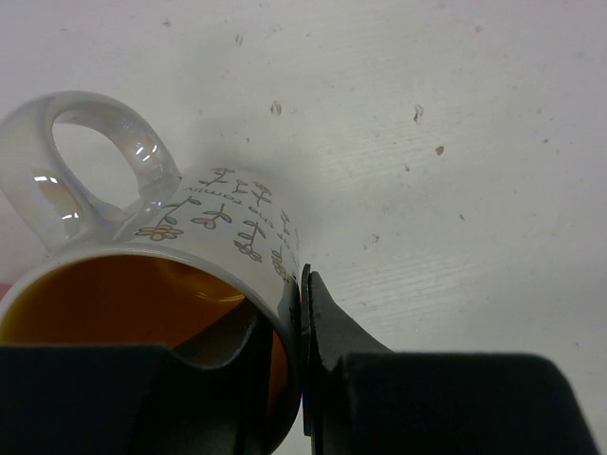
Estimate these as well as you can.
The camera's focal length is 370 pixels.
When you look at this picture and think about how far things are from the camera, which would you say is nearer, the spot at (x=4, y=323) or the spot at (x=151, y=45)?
spot at (x=4, y=323)

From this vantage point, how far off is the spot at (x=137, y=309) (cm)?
14.5

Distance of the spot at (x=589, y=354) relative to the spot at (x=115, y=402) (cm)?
32.8

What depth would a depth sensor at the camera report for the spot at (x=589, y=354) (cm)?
26.6

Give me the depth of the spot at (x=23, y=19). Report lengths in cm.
21.8

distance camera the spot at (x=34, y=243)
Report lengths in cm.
23.8

